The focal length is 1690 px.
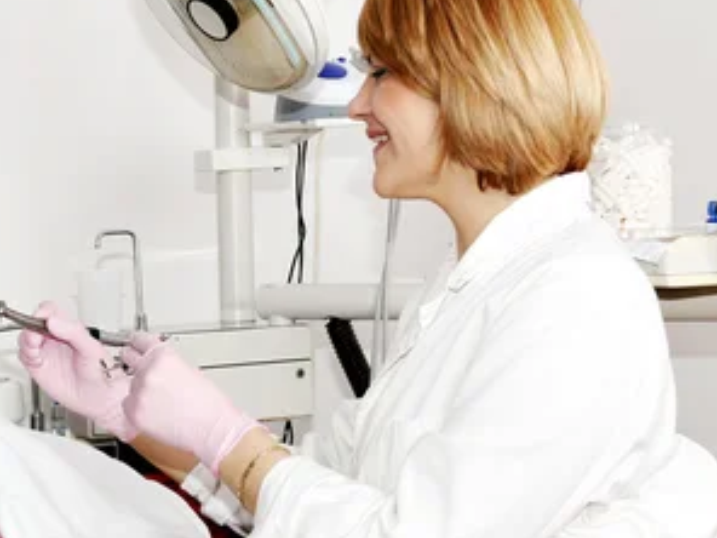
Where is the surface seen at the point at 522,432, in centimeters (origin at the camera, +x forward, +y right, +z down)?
(142, 14, 14)

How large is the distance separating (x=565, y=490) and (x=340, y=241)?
184 centimetres

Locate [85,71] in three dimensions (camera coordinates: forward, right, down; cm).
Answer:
(295, -48, -35)

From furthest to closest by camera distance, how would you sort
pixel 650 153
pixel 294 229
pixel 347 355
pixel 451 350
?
pixel 294 229 > pixel 347 355 > pixel 650 153 > pixel 451 350

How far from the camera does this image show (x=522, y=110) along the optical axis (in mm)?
1582

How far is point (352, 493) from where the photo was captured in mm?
1481

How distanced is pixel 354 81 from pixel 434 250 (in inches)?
37.8

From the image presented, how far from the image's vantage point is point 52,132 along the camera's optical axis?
2.92 m

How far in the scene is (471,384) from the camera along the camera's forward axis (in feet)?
4.85

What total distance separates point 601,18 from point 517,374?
187 cm

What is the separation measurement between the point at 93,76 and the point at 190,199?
0.29 m

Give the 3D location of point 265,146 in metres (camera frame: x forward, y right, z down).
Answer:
(2.68, -0.15, -0.19)

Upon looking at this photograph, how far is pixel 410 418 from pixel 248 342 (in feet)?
3.15

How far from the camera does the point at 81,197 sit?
9.69 feet

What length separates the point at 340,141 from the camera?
3223 mm

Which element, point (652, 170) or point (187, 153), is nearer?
point (652, 170)

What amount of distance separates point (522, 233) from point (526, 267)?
2.5 inches

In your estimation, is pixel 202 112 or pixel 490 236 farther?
pixel 202 112

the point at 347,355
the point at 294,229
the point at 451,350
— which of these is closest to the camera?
the point at 451,350

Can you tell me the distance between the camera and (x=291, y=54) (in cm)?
203

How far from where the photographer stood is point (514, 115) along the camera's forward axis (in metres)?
1.58

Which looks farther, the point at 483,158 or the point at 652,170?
the point at 652,170

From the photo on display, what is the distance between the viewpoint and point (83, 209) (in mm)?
2958
